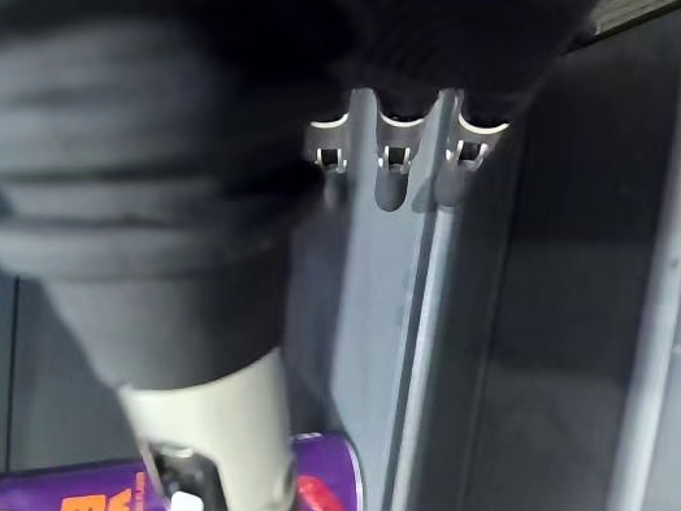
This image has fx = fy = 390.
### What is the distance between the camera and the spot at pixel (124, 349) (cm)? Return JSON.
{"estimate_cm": 7.4}

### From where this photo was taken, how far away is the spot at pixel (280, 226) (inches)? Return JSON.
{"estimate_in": 2.8}

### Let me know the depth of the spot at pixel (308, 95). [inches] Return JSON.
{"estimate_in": 2.5}

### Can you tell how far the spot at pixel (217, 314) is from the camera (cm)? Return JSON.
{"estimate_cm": 7.4}

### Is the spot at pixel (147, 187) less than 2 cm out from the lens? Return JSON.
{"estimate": false}

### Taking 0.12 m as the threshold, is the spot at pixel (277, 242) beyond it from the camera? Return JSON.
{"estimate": false}

